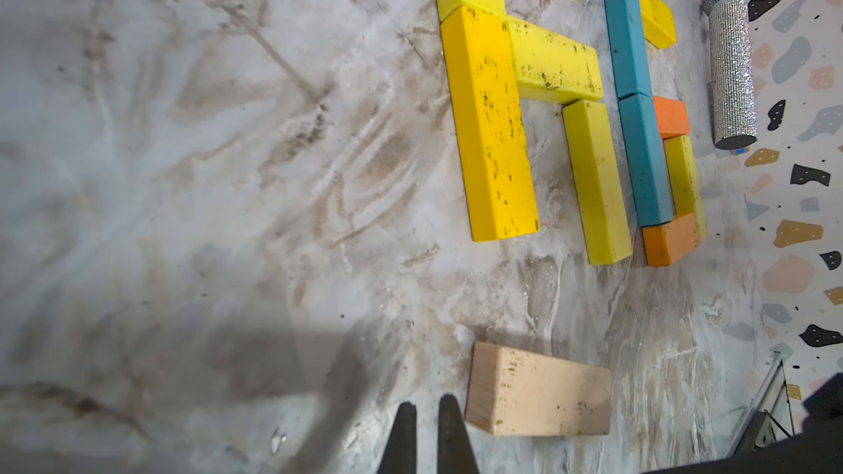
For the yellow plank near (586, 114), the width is 2.8 centimetres.
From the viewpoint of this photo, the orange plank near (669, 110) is 28.8 centimetres away.
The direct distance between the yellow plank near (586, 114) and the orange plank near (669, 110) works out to 15.7 centimetres.
